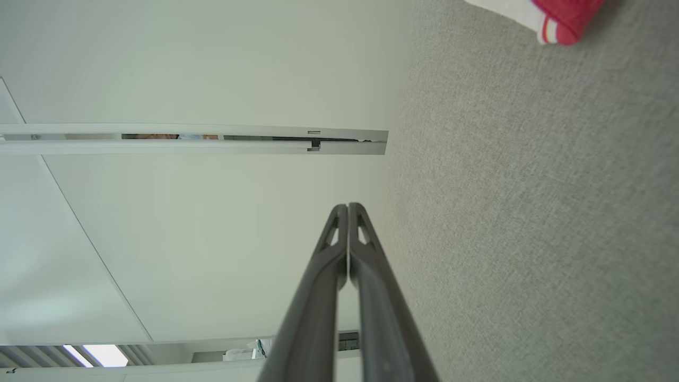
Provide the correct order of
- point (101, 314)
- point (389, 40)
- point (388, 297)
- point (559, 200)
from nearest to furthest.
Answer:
point (388, 297), point (559, 200), point (389, 40), point (101, 314)

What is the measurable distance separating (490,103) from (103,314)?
1.570 m

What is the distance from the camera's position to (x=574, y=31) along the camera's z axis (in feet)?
0.356

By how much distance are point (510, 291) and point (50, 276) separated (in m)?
1.447

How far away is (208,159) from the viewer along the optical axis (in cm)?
76.8

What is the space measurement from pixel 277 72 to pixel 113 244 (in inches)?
33.33

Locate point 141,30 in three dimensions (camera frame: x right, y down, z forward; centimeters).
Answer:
(-45.5, -37.2, 58.9)

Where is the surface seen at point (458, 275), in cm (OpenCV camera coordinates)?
(10.2, 7.2, 21.9)

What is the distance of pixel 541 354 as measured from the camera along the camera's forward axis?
0.476ft

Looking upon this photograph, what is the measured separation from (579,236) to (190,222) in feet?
3.208

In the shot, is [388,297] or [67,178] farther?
[67,178]

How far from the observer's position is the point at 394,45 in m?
0.646

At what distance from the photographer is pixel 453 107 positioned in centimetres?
22.9

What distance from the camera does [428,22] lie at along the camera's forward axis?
29.1cm

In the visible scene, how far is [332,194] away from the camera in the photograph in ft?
2.834

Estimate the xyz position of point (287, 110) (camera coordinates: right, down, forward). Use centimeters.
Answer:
(-13.7, -21.8, 71.2)

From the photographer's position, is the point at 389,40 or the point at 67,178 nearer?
the point at 389,40

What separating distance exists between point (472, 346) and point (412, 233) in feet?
0.430

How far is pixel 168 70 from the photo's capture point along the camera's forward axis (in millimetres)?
638

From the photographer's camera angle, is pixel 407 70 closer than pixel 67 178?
Yes

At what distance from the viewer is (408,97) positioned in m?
0.342

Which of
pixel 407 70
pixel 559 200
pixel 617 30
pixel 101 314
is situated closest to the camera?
pixel 617 30

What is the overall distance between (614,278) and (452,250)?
12.1cm
